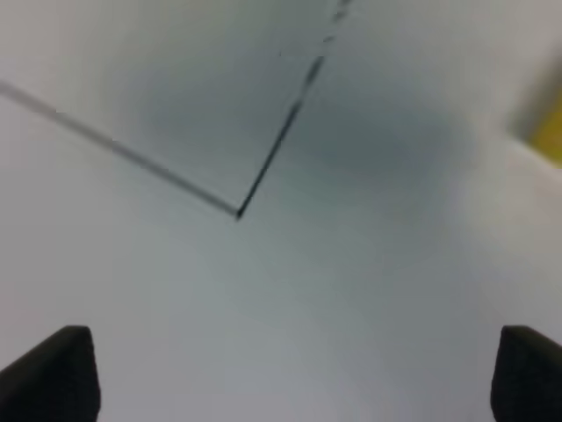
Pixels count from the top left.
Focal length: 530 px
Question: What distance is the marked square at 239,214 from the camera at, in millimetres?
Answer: Roughly 230 millimetres

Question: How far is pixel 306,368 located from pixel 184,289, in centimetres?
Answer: Roughly 7 centimetres

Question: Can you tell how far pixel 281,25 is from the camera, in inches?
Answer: Roughly 8 inches

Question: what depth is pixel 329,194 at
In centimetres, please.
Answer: Roughly 22 centimetres

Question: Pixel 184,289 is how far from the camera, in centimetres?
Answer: Roughly 24 centimetres

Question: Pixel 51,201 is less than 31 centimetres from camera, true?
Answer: Yes

